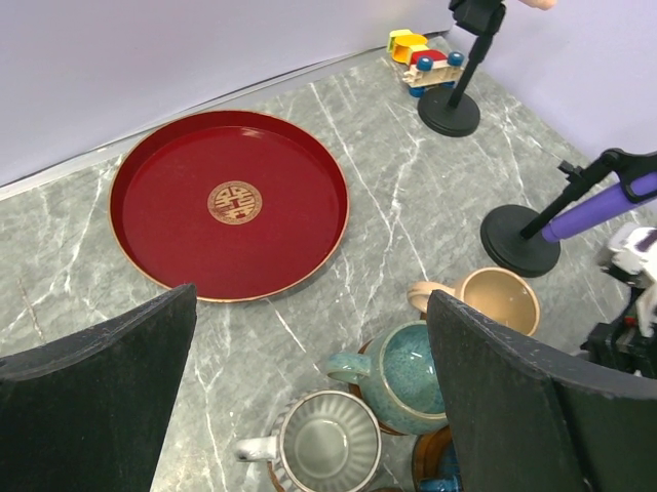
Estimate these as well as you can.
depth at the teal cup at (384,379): 36.0 cm
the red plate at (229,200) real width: 30.1 cm
